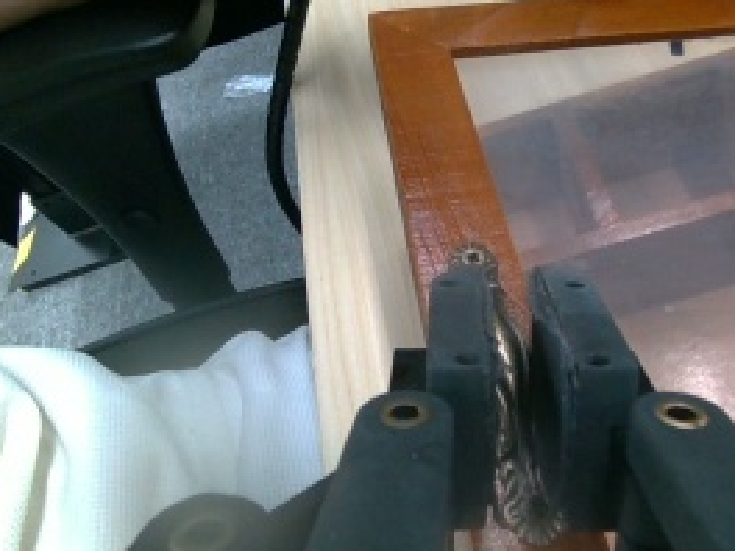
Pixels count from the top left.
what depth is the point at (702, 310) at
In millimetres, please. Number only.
146
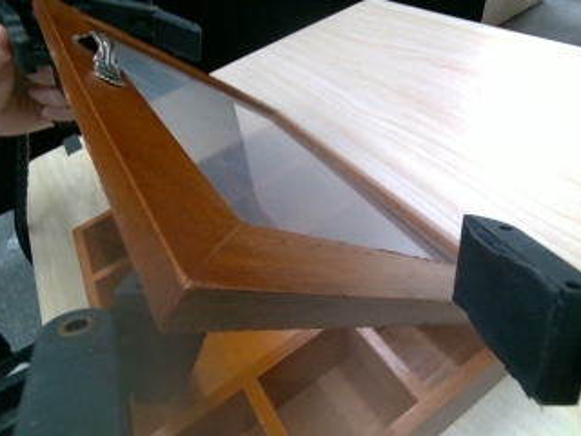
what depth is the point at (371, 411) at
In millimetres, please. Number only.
221
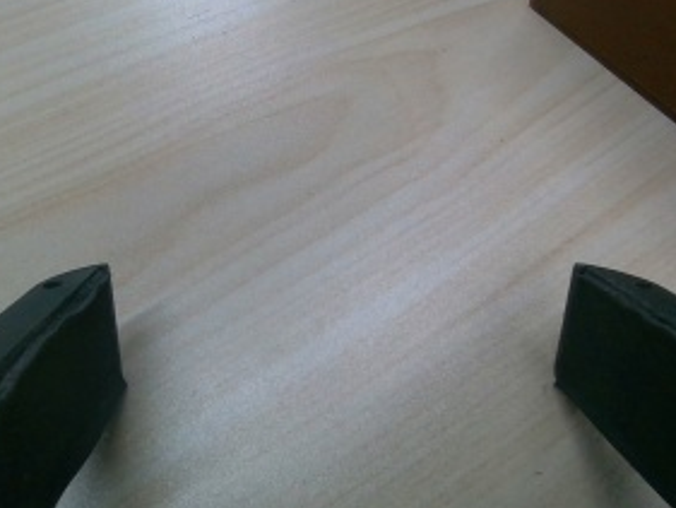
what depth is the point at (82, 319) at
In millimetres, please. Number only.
70
